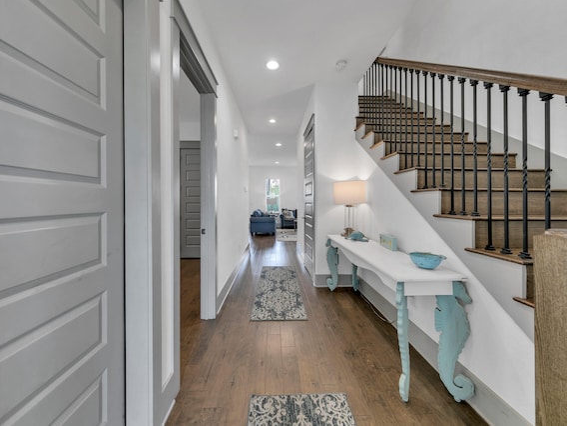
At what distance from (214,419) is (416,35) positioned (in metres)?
4.09

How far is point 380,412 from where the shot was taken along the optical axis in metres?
1.35

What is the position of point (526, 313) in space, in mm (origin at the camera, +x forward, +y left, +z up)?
(1064, -1014, -419)

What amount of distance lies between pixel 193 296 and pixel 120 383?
1.98m

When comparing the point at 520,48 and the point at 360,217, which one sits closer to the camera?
the point at 520,48

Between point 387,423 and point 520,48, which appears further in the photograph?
point 520,48

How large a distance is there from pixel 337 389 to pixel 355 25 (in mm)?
2878

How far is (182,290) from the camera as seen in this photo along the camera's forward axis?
321cm

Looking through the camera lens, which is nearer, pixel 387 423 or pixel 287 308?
pixel 387 423

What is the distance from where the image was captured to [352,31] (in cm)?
235

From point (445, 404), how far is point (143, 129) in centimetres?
213

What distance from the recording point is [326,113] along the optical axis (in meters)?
3.31

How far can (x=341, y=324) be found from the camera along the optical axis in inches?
91.4

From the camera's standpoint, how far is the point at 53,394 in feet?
2.45

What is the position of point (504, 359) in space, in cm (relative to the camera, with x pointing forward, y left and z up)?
(126, -109, -72)

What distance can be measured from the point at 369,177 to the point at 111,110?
266cm

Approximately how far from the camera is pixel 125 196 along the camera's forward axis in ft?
3.63

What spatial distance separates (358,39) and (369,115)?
87 centimetres

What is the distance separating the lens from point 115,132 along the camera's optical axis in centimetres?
105

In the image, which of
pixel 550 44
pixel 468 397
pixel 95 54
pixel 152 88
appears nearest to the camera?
pixel 95 54

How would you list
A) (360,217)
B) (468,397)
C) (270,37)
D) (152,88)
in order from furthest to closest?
(360,217) → (270,37) → (468,397) → (152,88)

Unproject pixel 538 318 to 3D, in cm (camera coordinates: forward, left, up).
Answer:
(48, -48, -20)

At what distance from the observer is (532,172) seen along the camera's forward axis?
6.09ft
